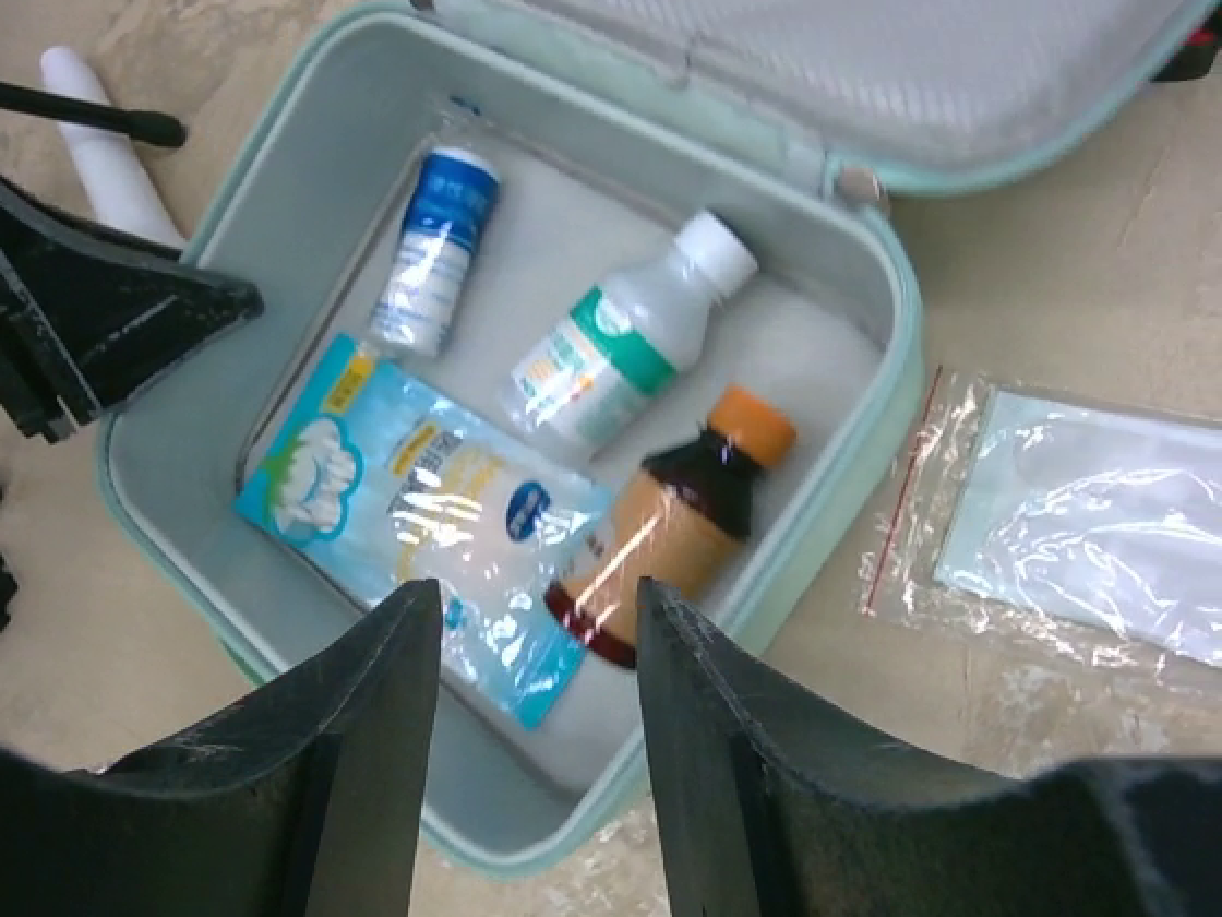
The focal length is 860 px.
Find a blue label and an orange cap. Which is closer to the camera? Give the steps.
Blue label: at (531, 498), depth ≈ 33.6 cm
Orange cap: at (758, 429), depth ≈ 28.2 cm
Comparison: 28.2 < 33.6
Answer: orange cap
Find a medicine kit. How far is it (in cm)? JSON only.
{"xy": [769, 94], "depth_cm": 24.4}
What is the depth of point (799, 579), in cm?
26.7
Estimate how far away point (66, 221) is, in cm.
31.1
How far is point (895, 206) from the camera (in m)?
0.31
